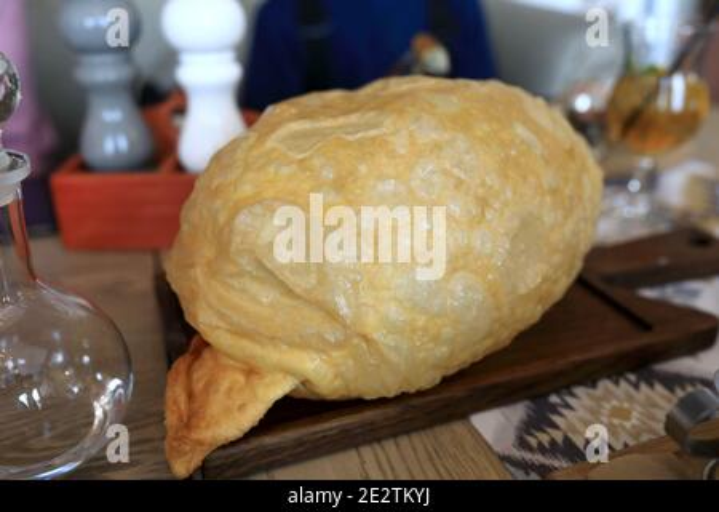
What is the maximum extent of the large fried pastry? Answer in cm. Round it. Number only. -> 29
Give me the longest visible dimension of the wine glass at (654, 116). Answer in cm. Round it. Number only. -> 20
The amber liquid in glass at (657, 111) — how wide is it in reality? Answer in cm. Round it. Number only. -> 9
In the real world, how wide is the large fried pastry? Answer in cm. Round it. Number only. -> 19
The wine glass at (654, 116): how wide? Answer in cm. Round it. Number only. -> 9
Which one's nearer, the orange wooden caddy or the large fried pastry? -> large fried pastry
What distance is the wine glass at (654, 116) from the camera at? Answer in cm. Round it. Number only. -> 89
